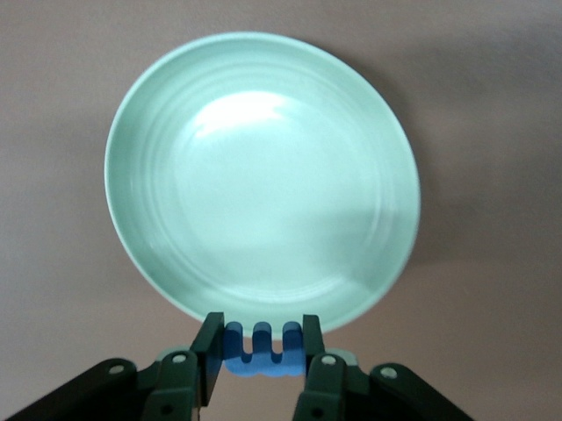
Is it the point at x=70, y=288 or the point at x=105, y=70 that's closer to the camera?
the point at x=105, y=70
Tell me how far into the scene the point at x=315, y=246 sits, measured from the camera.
23.6 cm
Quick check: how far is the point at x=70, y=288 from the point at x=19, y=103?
15.9 cm
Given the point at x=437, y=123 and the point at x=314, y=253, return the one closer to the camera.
the point at x=437, y=123
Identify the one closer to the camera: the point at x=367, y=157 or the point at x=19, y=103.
the point at x=367, y=157
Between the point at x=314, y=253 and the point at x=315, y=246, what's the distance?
0.6 cm
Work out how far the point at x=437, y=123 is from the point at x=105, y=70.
21.4 cm
